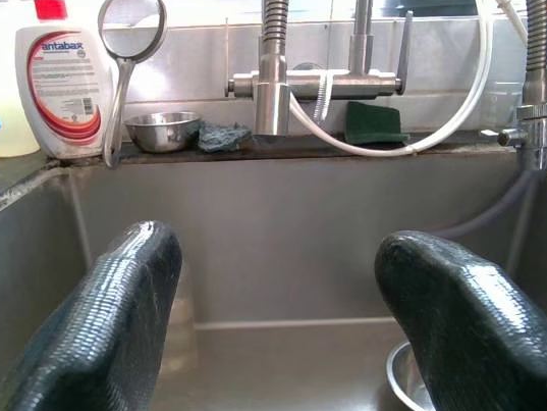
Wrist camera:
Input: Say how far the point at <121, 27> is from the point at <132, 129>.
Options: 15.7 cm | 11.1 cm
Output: 11.1 cm
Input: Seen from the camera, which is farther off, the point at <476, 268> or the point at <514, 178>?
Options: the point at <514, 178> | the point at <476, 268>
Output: the point at <514, 178>
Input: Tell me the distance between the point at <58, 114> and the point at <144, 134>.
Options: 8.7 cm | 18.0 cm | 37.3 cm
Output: 8.7 cm
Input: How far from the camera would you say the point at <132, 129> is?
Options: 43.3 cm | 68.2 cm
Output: 43.3 cm
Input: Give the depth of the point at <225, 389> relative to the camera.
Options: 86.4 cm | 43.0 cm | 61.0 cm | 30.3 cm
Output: 43.0 cm
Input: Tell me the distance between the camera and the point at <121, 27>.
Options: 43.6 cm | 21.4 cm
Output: 43.6 cm
